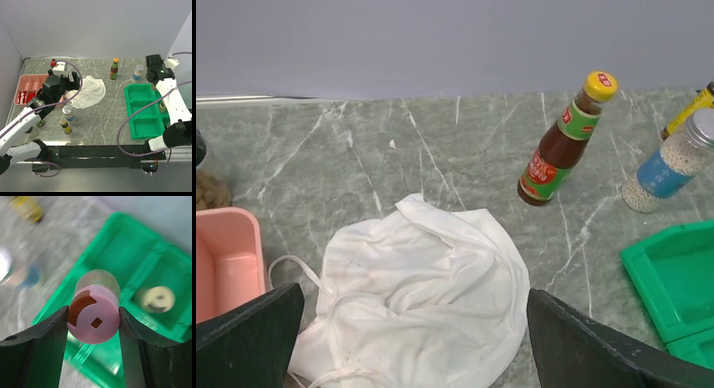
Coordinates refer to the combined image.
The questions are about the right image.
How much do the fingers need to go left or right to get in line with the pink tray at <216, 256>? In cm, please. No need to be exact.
23 cm to the left
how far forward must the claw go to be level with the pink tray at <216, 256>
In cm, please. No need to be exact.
~19 cm
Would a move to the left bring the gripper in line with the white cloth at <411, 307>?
yep
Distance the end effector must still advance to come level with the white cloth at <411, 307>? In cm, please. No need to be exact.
~15 cm
